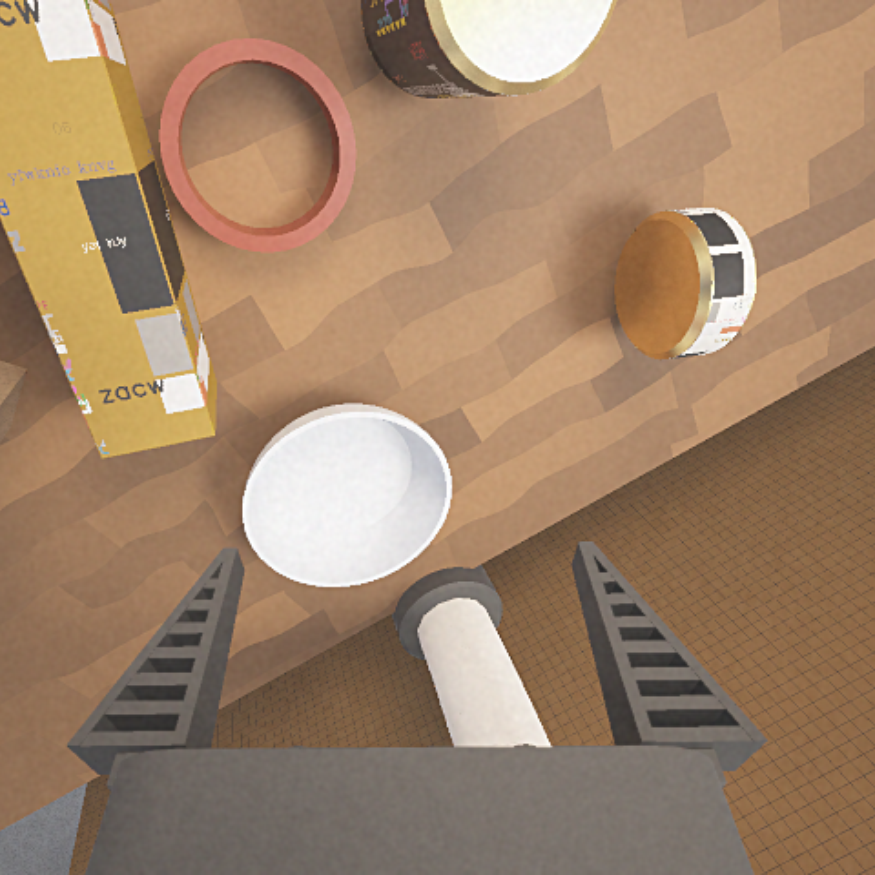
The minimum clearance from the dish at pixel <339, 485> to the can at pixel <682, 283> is 5 in.
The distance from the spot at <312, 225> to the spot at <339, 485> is 7 in.
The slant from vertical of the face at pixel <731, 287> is 76 degrees.
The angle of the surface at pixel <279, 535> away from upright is 27 degrees.
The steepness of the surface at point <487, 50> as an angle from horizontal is 0 degrees.
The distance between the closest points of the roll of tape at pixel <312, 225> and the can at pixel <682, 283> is 7 in.
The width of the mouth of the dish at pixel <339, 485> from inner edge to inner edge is 5 in.
